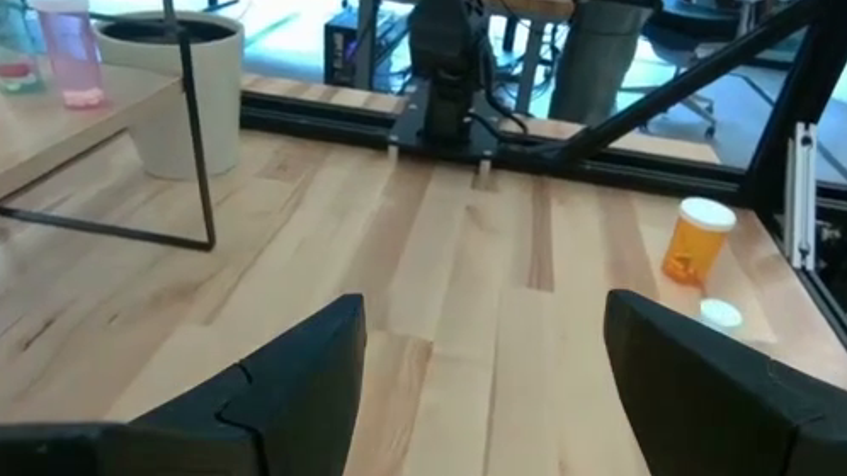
Is the white cap at (703, 213) within a radius of 9 inches around the gripper fingertips?
Answer: No.
To center the gripper on the small pink bottle, go left or right?
Answer: left
To aim straight at the small pink bottle, how far up or down in the gripper's frame should the gripper travel in inches?
Answer: 2.5 up
How far must I push the gripper forward so the fingertips line up with the small pink bottle in inches? Number only.
Answer: 8.5
